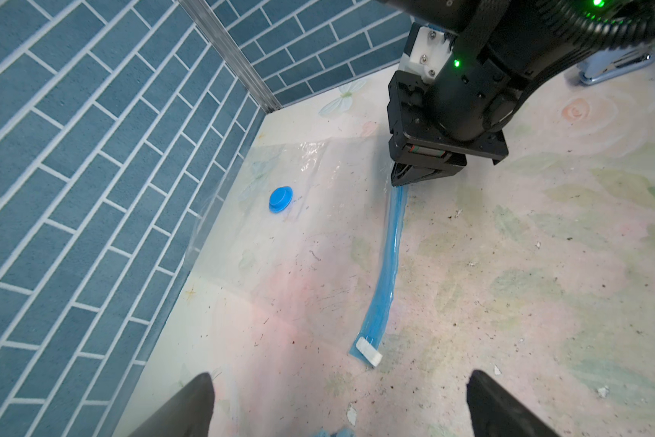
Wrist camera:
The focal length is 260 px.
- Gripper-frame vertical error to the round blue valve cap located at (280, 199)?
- 0.070 m down.
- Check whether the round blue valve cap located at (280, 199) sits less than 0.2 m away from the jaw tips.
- Nope.
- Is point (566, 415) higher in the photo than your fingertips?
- Nope.
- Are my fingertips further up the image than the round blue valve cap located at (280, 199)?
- Nope.
